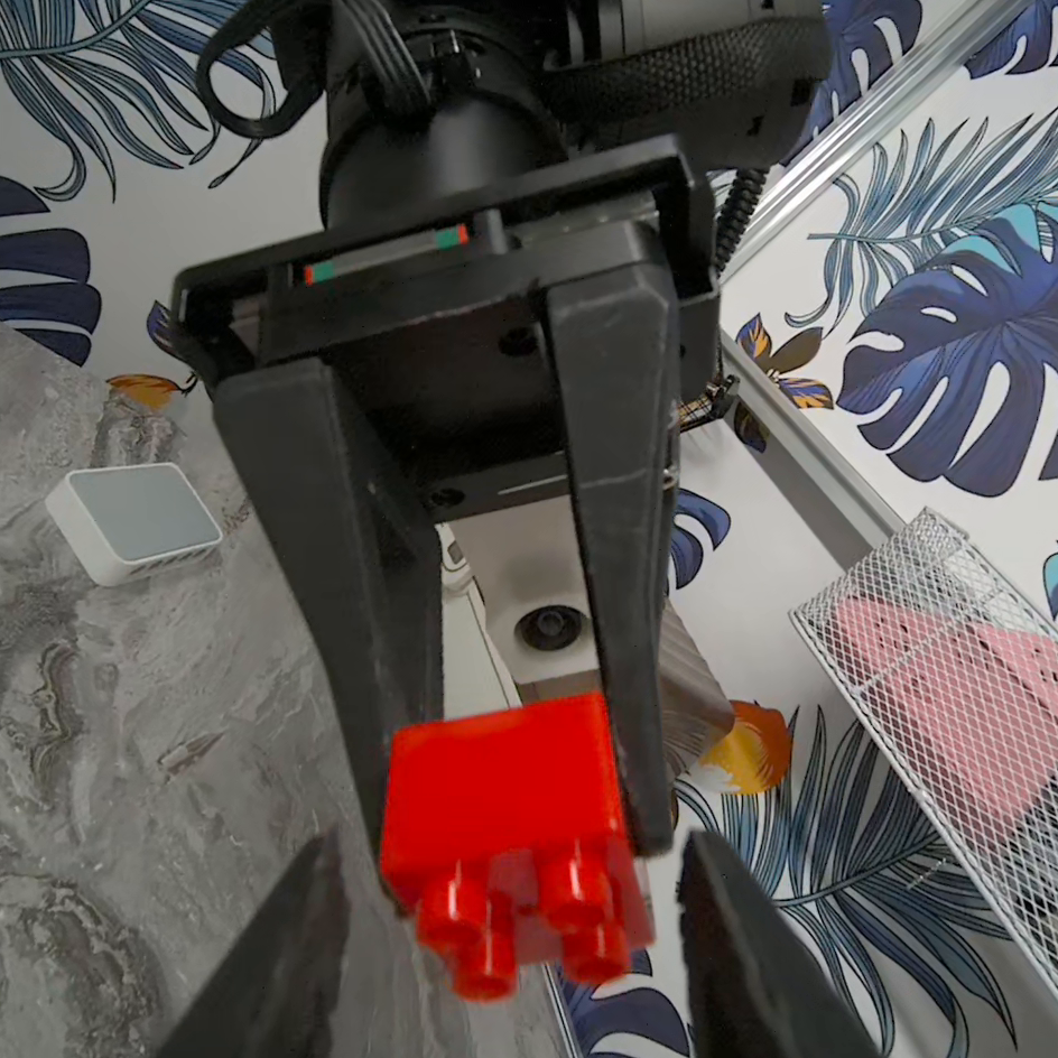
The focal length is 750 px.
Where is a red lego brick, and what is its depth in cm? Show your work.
Location: (506, 835)
Opposite edges: (386, 879), (625, 831)
Size in pixels = √((625 - 386)² + (879 - 831)²) = 244 px
Actual size ≈ 3.1 cm
Distance from the camera = focal length × actual size / size in pixels = 750 × 3.1 / 244 = 9.5 cm
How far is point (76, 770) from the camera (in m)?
0.372
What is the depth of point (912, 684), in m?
0.422
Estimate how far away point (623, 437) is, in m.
0.112
